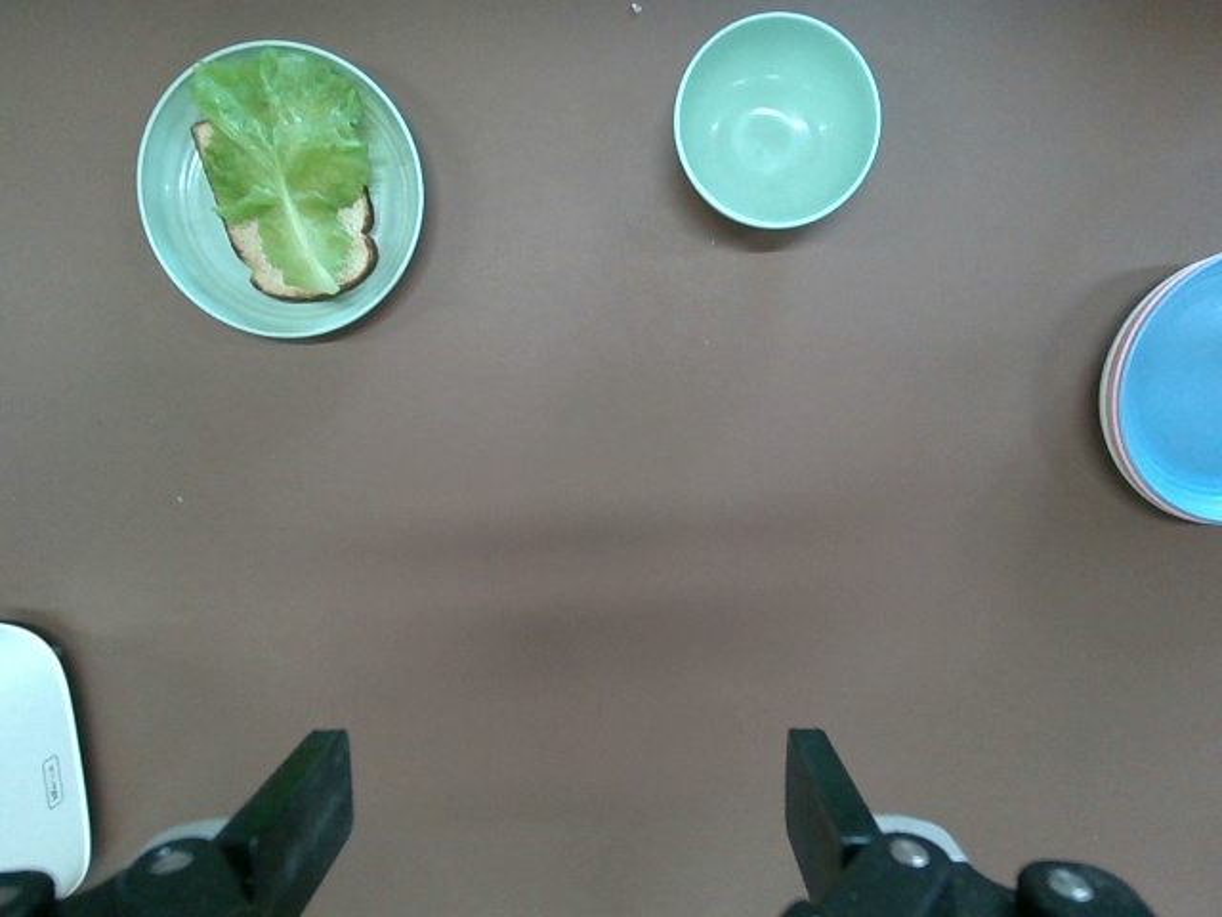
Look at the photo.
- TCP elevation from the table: 16 inches
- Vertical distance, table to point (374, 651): 0 inches
